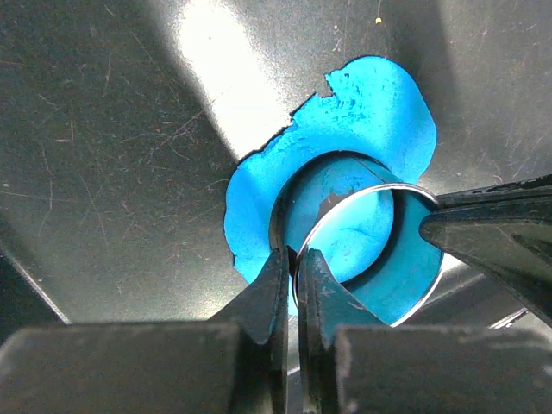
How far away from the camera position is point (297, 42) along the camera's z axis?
0.124m

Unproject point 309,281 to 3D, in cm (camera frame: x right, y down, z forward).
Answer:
(0.9, 2.1, 10.4)

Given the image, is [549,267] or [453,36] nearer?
[549,267]

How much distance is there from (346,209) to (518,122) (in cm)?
9.8

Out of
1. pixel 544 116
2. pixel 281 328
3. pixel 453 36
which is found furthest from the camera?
pixel 544 116

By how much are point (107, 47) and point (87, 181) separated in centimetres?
4.2

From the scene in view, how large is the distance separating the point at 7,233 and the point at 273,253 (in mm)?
85

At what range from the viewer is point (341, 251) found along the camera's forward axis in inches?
6.13

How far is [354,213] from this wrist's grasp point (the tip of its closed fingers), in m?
0.028

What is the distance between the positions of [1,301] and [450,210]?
16.2 centimetres

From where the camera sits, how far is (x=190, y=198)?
0.450 ft

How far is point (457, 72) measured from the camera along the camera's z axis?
0.146 metres

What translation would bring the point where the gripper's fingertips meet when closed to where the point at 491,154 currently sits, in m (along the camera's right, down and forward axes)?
(0.094, -0.044, 0.021)

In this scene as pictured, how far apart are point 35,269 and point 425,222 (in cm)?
14.0

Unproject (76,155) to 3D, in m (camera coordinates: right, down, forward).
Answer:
(-0.062, -0.016, 0.120)

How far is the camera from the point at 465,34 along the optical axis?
0.139 metres

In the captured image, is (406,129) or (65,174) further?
(406,129)

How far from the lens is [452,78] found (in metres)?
0.146

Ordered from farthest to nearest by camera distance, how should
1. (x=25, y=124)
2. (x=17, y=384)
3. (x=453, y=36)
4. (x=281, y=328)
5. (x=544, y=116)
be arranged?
(x=544, y=116)
(x=453, y=36)
(x=25, y=124)
(x=281, y=328)
(x=17, y=384)

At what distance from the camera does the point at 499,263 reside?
0.128 metres

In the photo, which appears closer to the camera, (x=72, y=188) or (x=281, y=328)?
(x=281, y=328)

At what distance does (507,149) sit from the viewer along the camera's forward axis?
17.2cm

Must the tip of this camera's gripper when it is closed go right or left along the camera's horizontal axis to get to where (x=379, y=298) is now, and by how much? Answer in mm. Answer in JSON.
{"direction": "right", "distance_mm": 36}

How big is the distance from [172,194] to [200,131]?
0.081 ft

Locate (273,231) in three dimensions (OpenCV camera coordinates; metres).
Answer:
(-0.001, 0.010, 0.152)

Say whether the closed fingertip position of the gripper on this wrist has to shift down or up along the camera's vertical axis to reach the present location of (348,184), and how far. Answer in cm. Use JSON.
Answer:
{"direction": "up", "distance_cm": 2.7}

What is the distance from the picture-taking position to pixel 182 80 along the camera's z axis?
0.392ft
